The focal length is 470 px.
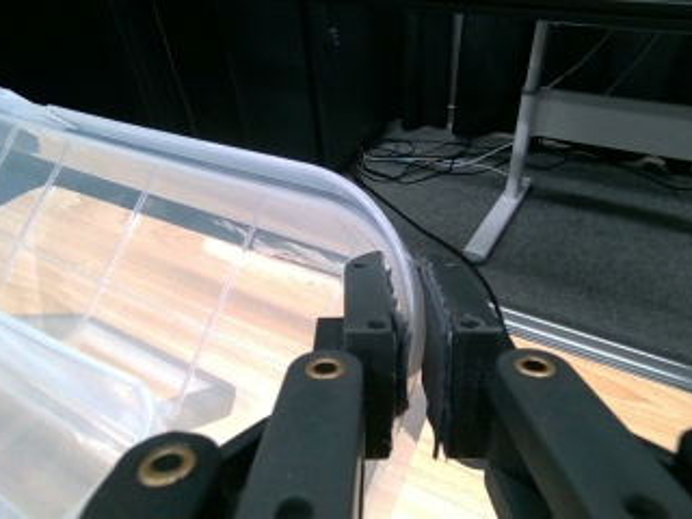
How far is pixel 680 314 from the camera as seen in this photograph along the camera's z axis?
1.181 metres

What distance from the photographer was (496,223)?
4.809ft

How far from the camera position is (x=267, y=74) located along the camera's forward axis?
143.8 cm

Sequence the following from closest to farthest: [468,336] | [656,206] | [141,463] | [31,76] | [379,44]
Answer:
[141,463] < [468,336] < [31,76] < [656,206] < [379,44]

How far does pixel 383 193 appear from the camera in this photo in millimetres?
1697

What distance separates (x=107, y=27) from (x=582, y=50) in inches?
53.93

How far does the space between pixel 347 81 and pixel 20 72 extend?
90.5 cm

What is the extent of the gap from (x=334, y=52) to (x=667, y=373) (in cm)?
125.3

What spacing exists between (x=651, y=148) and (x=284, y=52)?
3.595 ft

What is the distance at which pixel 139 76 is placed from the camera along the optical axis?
1.257 meters

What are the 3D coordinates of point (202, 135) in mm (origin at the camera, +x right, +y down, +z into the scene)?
(-446, -388, 1480)

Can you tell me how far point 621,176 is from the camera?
1.678 metres

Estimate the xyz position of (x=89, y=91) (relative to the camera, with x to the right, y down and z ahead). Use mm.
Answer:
(-672, -441, 1255)

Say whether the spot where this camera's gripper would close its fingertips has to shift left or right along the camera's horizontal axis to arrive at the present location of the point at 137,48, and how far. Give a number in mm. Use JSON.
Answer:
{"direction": "left", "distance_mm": 551}

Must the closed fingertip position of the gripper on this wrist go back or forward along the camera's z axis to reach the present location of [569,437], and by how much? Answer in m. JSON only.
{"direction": "back", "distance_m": 0.057}

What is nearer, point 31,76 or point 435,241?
point 31,76

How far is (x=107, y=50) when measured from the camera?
1249 mm

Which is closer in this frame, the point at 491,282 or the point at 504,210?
the point at 491,282

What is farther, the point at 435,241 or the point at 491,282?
the point at 435,241

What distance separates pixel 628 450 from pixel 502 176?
1796 mm

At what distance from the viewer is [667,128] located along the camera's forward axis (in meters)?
1.254

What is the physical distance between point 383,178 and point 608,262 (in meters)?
0.827

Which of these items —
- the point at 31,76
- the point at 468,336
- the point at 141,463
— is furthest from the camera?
the point at 31,76

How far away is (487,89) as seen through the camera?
178.3 cm

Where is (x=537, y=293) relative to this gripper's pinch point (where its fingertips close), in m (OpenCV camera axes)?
(0.516, 0.086, 1.164)

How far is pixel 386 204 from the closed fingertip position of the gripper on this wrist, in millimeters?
1552

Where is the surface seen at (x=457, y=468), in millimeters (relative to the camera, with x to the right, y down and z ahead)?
(64, 120, 267)
